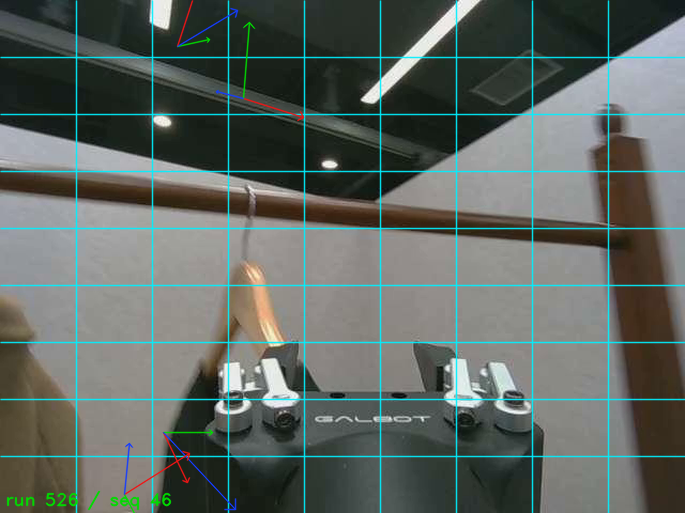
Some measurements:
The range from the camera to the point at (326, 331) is 124.8 centimeters.
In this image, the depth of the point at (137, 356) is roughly 96.4 centimeters.
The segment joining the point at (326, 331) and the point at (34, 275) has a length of 73.6 centimeters.
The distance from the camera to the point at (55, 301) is 89.9 centimeters.
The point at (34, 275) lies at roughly 88.3 centimeters from the camera.
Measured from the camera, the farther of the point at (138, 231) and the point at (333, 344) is the point at (333, 344).
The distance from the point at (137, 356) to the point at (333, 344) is 53.2 centimeters.
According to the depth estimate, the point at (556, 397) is 80.0 centimeters from the camera.
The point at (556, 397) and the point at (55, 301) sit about 105.1 centimeters from each other.
